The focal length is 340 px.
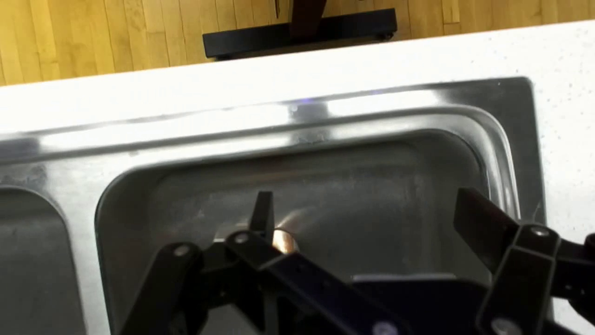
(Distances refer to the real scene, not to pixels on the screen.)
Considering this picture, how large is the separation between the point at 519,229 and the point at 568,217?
29.0 cm

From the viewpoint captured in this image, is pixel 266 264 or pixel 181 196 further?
pixel 181 196

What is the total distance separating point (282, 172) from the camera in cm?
41.9

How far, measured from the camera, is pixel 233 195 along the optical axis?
1.364 feet

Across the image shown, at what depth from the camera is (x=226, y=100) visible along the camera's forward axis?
287mm

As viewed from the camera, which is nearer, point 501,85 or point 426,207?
point 501,85

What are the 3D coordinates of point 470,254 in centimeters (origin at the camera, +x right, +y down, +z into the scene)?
(17.5, 8.9, 35.1)

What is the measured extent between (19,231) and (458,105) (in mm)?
487

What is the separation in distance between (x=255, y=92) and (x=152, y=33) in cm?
98.6

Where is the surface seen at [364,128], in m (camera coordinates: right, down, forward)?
(0.056, -0.035, 0.299)

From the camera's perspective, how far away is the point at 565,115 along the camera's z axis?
334 mm

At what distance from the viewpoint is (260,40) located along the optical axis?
1.035m

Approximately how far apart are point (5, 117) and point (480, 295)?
0.353 metres

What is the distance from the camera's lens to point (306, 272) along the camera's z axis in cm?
9.1

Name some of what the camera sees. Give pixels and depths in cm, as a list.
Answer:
- can [283, 241]: 41.5 cm

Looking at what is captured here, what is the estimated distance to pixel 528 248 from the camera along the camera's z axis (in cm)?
10.8

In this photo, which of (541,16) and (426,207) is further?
(541,16)

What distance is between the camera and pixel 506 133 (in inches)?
12.08
